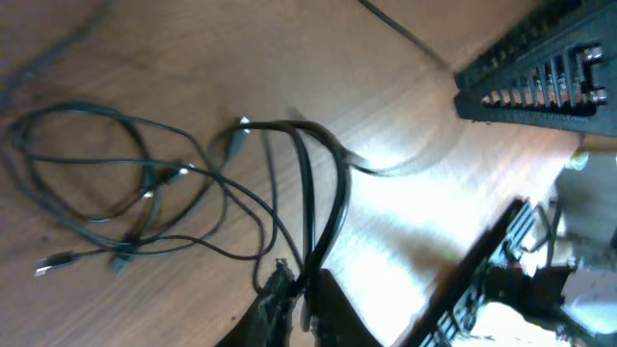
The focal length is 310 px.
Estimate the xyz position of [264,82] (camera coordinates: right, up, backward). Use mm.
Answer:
(-49, 101, -344)

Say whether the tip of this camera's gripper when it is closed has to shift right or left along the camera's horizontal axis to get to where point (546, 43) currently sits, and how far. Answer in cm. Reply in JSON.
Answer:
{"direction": "right", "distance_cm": 10.8}

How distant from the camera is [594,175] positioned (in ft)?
6.802

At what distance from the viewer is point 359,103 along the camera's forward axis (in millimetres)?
412

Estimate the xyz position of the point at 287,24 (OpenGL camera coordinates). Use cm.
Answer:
(-2.5, 17.1, -35.6)

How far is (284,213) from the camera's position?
1.190 ft

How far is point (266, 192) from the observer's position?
13.78 inches

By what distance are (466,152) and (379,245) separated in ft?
0.778

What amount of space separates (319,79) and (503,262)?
459mm

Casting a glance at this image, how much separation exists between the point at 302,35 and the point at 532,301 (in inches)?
19.13

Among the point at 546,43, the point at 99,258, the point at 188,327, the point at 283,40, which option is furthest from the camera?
the point at 283,40

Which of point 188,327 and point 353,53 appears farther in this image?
point 353,53

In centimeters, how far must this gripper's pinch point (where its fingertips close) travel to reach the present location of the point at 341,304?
2.6

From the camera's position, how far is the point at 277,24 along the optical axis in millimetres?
350

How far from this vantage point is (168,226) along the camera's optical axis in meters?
0.300

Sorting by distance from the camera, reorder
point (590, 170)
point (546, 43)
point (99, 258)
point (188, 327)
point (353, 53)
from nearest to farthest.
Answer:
point (546, 43) → point (99, 258) → point (188, 327) → point (353, 53) → point (590, 170)

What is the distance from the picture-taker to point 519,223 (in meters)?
0.591

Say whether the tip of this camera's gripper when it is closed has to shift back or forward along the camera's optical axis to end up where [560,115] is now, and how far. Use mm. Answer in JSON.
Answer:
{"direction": "forward", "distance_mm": 58}

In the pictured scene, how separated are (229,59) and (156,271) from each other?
0.223 meters

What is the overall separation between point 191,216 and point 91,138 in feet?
0.362

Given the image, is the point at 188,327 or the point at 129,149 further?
the point at 188,327

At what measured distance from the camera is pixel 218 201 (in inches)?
12.73

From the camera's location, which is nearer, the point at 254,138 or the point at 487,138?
the point at 254,138

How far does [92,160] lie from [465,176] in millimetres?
527

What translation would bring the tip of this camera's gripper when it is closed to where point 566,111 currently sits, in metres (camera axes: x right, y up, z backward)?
(0.128, 0.065, -0.057)

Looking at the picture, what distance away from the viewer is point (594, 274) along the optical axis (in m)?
0.395

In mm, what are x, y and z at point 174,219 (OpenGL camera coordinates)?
(-131, -44, -302)
